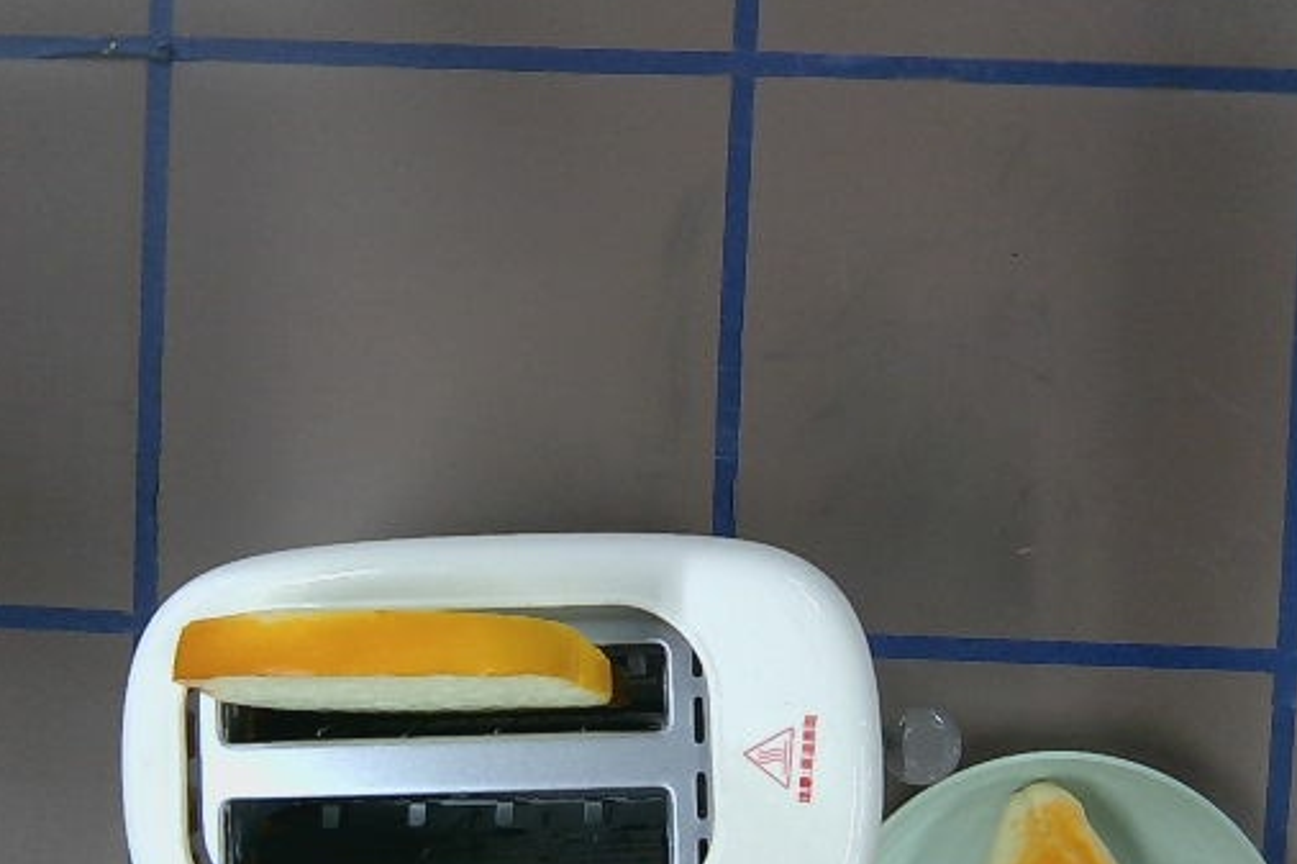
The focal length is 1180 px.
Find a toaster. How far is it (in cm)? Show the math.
Pixel: (683, 826)
Opposite edges: (125, 772), (881, 746)
Apparent span = sqrt((881 - 125)^2 + (772 - 746)^2) = 756 px
Physical span: about 22.3 cm
Depth = focal length * physical span / apparent span = 1180 * 22.3 / 756 = 34.8 cm
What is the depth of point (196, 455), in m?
0.507
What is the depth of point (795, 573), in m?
0.346
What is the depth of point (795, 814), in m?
0.340
